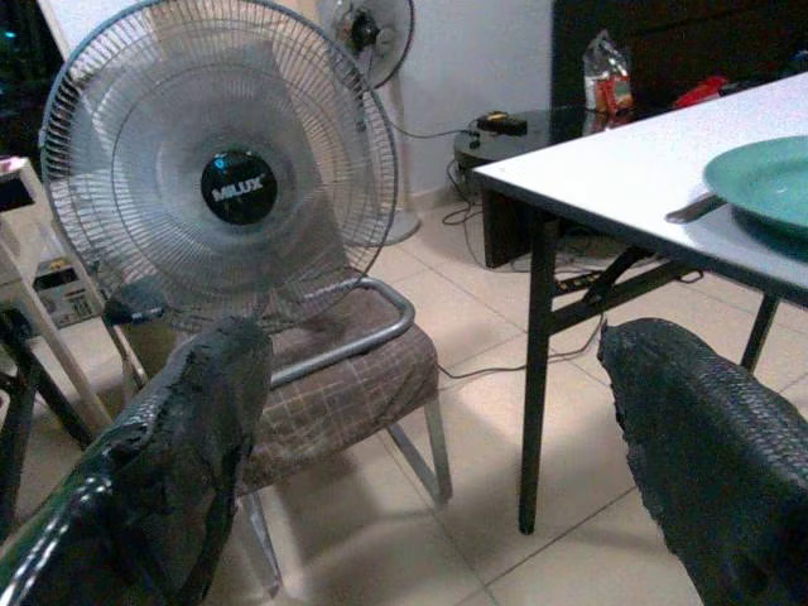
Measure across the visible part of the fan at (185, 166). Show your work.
True span ≈ 43.2 cm
Edge pixels: (43, 166), (395, 166)
Apparent span = 395 − 43 = 352 px
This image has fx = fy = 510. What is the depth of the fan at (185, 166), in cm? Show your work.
Distance from the camera = focal length × true span ÷ apparent span = 510 × 43.2 ÷ 352 = 62.6 cm
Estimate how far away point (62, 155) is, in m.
0.601
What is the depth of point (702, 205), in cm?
41.3
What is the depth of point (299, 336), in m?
0.819
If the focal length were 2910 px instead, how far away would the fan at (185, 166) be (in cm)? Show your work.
Distance from the camera = focal length × true span ÷ apparent span = 2910 × 43.2 ÷ 352 = 357.1 cm
